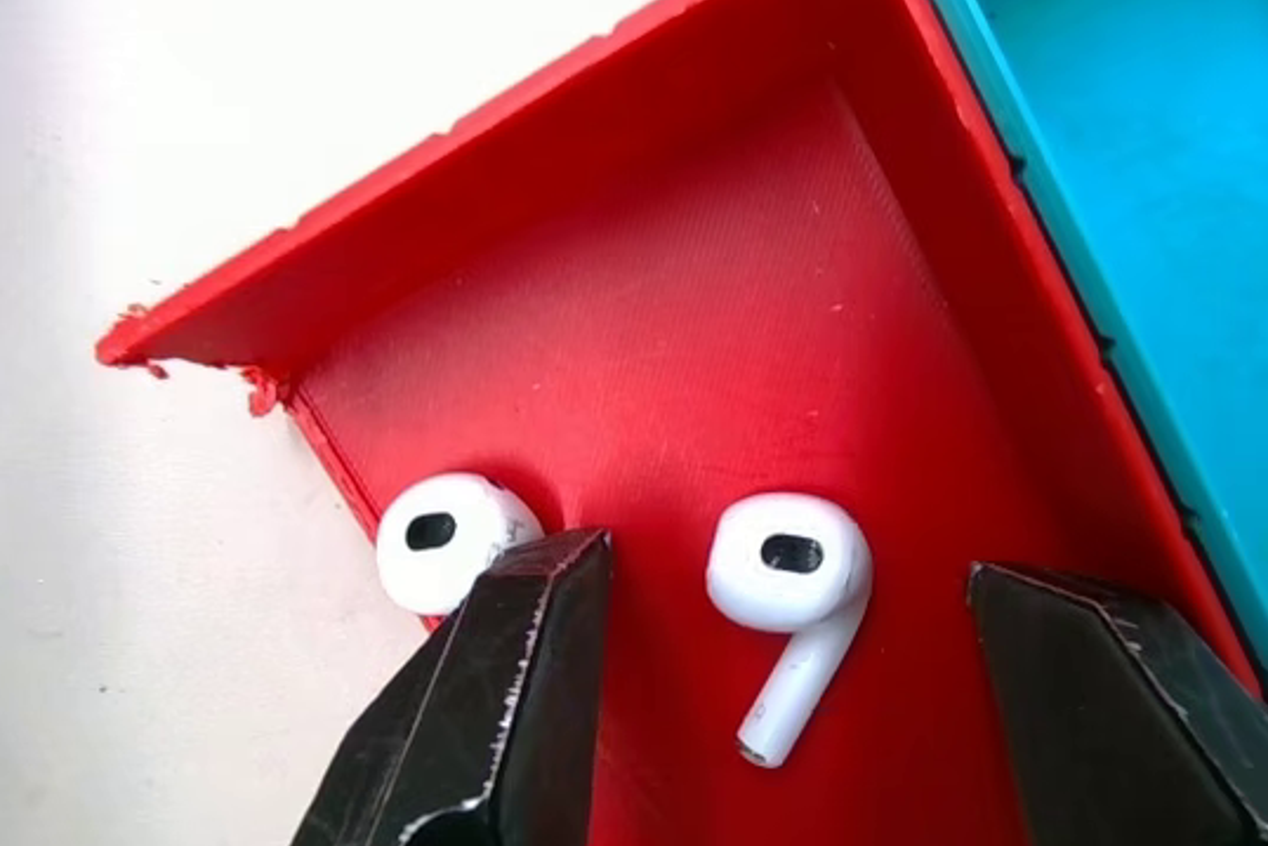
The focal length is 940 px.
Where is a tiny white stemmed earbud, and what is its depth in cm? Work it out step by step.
Pixel: (788, 559)
Endpoints: (789, 493), (789, 752)
Apparent size = 752 - 493 = 259 px
True size ≈ 2.9 cm
Depth = focal length × true size / apparent size = 940 × 2.9 / 259 = 10.5 cm
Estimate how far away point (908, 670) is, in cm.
10.5
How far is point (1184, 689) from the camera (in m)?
0.069
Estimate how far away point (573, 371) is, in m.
0.104
